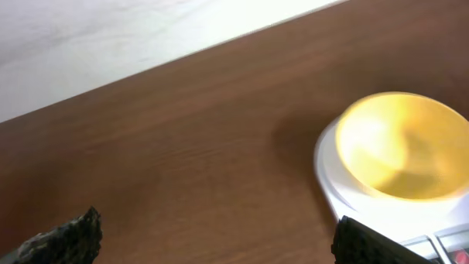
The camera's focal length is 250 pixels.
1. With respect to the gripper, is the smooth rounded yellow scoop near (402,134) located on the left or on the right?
right
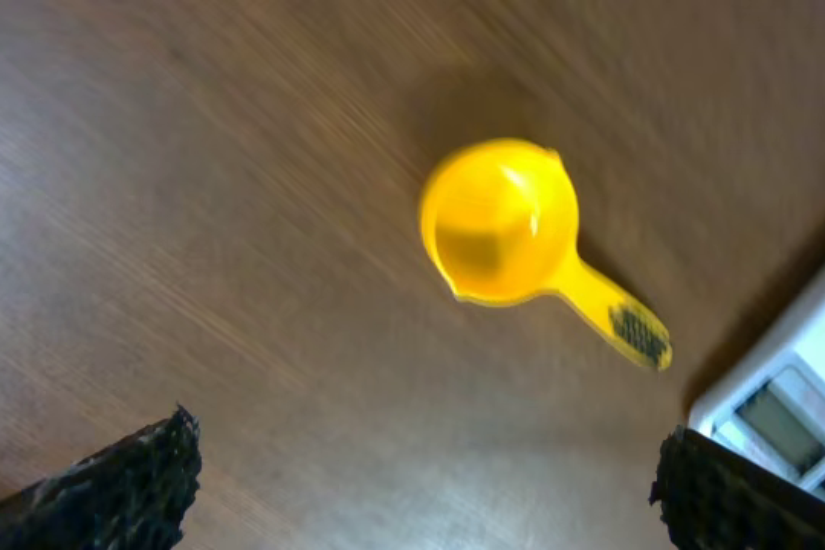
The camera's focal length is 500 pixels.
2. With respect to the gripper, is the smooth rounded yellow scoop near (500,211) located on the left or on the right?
right
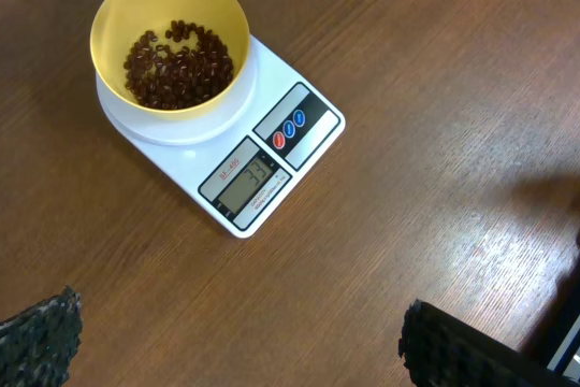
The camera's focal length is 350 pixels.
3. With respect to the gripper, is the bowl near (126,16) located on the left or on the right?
left
